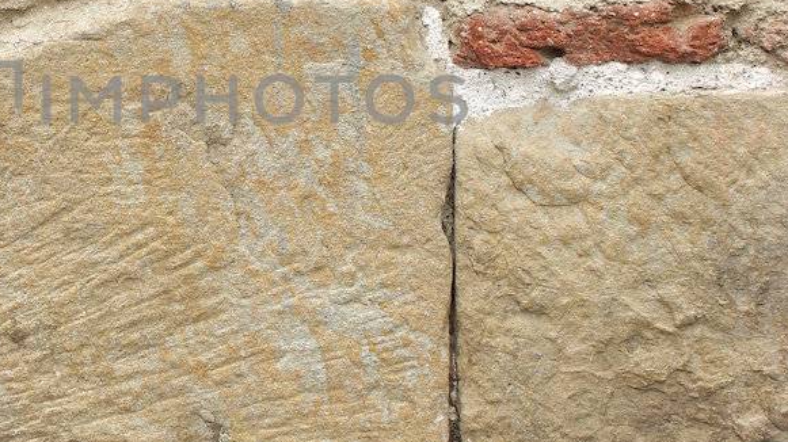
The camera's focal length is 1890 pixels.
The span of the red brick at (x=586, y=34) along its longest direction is 23 centimetres.
